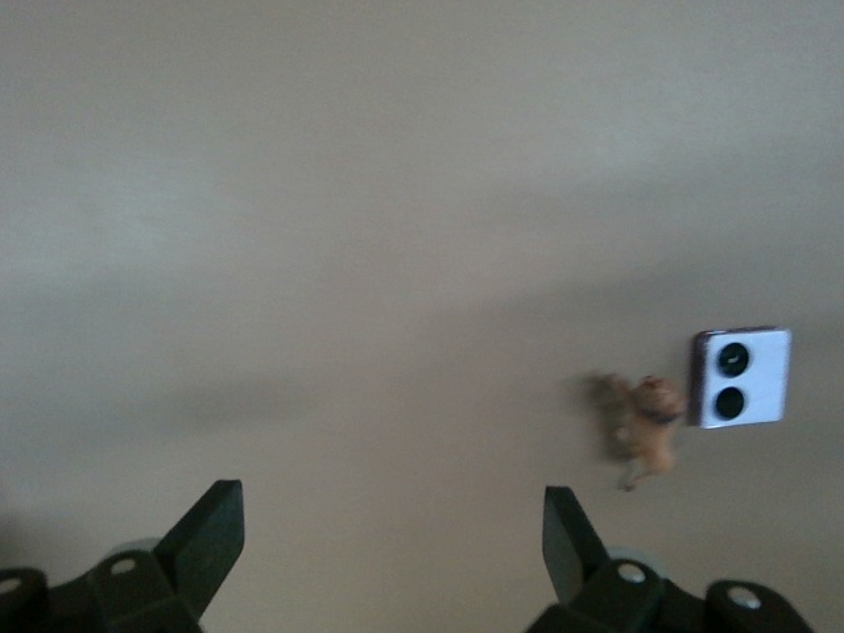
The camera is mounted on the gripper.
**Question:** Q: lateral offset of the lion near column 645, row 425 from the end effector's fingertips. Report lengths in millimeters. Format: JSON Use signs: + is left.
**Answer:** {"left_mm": -183}

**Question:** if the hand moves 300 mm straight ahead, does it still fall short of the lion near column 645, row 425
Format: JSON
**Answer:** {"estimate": false}

